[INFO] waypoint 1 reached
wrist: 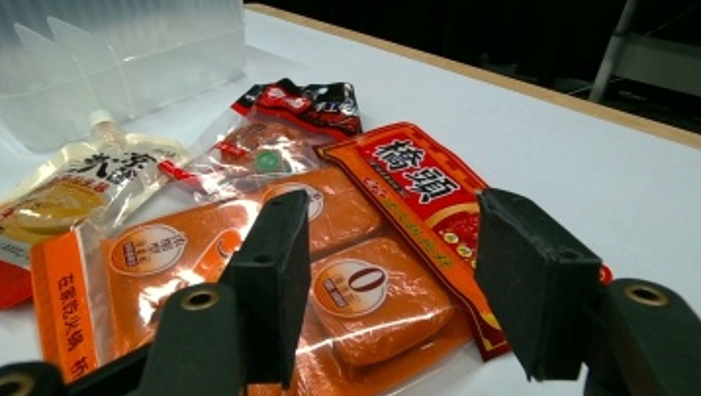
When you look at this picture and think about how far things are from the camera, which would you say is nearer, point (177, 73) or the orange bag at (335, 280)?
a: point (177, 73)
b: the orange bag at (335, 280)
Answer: b: the orange bag at (335, 280)
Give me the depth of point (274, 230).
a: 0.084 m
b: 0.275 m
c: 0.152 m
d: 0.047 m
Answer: a: 0.084 m
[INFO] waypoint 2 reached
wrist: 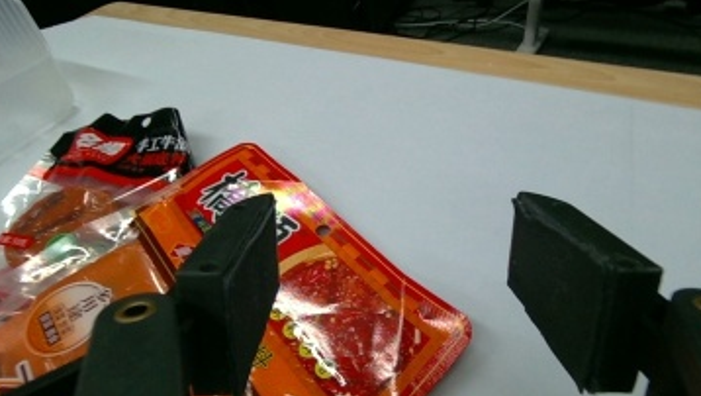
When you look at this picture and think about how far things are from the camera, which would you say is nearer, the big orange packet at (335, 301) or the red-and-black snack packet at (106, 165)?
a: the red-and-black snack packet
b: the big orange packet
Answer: b: the big orange packet
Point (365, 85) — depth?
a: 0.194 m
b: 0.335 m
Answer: b: 0.335 m
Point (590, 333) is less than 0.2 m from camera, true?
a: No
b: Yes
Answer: b: Yes
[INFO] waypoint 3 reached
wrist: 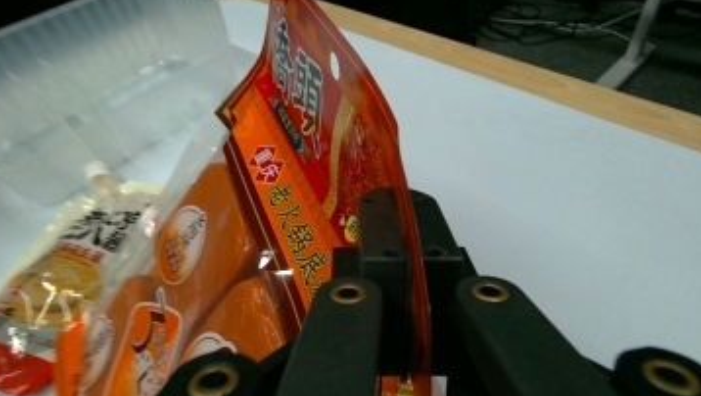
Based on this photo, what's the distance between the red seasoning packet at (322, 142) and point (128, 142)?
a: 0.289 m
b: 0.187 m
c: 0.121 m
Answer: a: 0.289 m
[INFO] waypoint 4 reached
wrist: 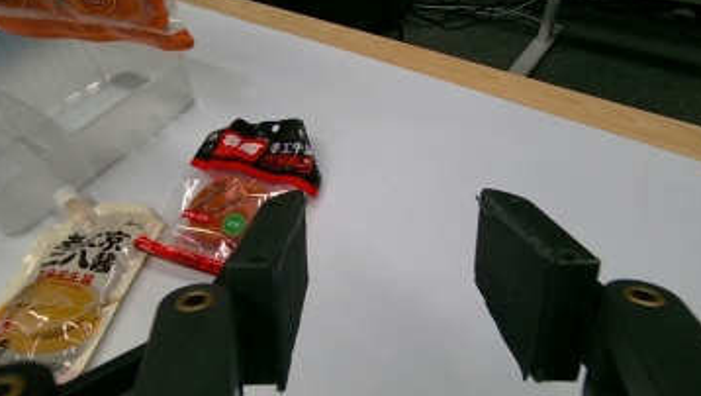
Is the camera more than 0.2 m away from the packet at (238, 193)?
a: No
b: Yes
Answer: b: Yes
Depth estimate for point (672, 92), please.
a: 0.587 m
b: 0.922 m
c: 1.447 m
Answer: c: 1.447 m
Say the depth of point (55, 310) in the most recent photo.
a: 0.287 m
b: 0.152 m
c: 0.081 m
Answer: a: 0.287 m
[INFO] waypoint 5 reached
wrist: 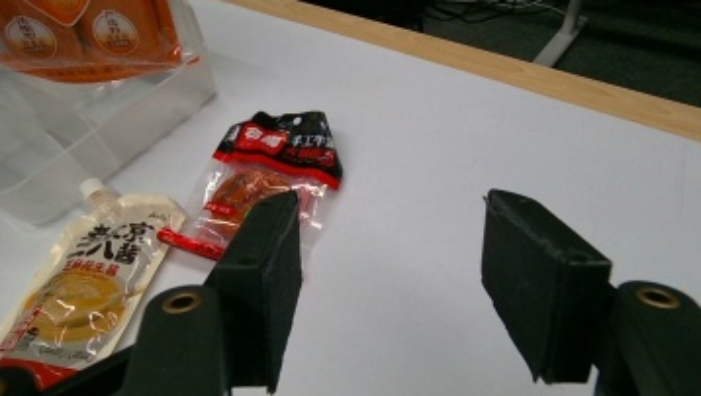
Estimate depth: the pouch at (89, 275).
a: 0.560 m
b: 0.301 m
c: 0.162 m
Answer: b: 0.301 m
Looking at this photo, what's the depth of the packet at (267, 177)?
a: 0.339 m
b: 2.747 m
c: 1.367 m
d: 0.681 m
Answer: a: 0.339 m
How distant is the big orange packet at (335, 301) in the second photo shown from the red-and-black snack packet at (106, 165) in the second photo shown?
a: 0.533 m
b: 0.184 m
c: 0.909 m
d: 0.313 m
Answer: b: 0.184 m
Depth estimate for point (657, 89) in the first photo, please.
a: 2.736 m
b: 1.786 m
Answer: b: 1.786 m
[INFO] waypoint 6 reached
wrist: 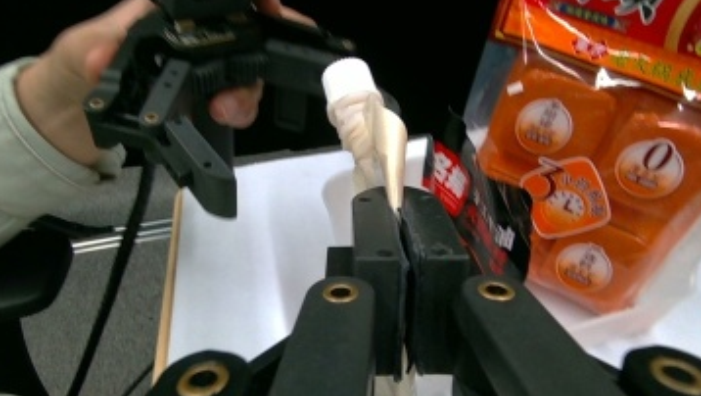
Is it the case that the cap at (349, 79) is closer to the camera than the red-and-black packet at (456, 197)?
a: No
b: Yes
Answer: b: Yes
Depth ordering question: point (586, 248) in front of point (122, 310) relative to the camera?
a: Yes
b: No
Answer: a: Yes
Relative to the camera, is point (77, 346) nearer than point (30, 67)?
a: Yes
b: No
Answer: b: No
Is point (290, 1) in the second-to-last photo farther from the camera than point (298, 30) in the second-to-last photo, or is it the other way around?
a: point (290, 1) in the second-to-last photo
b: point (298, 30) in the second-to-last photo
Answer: a: point (290, 1) in the second-to-last photo
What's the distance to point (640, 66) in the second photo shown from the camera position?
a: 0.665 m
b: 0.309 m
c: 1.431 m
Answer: c: 1.431 m
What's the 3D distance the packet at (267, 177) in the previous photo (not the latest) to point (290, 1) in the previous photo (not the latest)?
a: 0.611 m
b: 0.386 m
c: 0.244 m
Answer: b: 0.386 m
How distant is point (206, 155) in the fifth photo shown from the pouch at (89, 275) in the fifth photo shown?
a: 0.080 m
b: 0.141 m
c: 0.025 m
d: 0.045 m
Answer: b: 0.141 m
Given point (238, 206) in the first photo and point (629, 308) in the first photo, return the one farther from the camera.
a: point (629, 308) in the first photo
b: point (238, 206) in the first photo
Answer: b: point (238, 206) in the first photo
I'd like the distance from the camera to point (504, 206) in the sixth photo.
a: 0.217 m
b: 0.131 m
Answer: a: 0.217 m
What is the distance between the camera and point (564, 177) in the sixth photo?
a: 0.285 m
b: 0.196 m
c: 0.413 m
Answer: a: 0.285 m
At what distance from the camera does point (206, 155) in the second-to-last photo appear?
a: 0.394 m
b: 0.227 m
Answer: a: 0.394 m
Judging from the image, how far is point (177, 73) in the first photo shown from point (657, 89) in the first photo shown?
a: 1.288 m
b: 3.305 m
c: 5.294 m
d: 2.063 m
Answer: d: 2.063 m
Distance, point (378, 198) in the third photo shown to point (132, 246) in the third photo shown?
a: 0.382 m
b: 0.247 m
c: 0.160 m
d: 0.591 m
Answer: b: 0.247 m
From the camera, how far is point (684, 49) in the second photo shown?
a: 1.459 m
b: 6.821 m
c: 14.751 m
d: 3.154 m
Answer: a: 1.459 m
